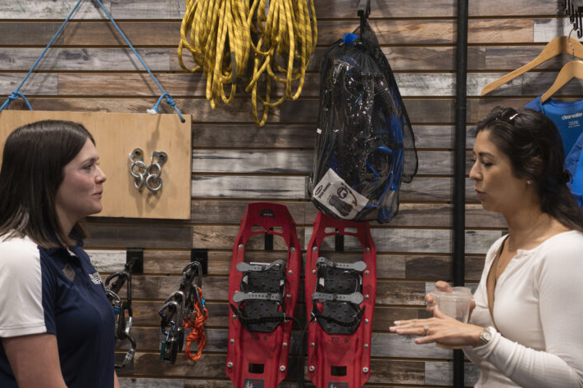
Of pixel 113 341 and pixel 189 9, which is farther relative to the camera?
pixel 189 9

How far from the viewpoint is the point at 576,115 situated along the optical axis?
2.52 meters

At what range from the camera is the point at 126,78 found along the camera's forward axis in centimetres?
292

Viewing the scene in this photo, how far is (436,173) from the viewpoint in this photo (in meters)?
2.79

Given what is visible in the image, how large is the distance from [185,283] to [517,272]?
1.47 meters

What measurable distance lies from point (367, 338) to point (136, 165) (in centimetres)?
128

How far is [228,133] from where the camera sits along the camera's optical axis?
287 centimetres

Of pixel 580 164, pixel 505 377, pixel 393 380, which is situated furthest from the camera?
pixel 393 380

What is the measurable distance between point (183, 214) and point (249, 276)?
0.44 m

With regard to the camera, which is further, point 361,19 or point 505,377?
point 361,19

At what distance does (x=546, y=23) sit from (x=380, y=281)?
1.35 m

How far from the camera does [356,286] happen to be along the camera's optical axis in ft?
8.68

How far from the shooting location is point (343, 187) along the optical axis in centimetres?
248

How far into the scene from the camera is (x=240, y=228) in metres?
2.75

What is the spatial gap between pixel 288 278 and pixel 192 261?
0.46 m

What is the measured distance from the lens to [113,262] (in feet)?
9.53

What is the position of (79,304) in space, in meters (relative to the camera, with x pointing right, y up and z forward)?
(-0.50, -0.26, 1.47)

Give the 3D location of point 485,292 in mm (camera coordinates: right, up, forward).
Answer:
(542, -276, 1748)

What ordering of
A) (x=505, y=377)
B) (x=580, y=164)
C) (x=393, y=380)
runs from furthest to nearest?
(x=393, y=380), (x=580, y=164), (x=505, y=377)

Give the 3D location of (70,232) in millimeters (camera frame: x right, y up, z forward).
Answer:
(-606, -107, 1725)

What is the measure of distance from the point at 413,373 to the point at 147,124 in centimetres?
164

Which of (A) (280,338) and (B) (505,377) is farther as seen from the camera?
(A) (280,338)

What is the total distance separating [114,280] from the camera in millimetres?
2789
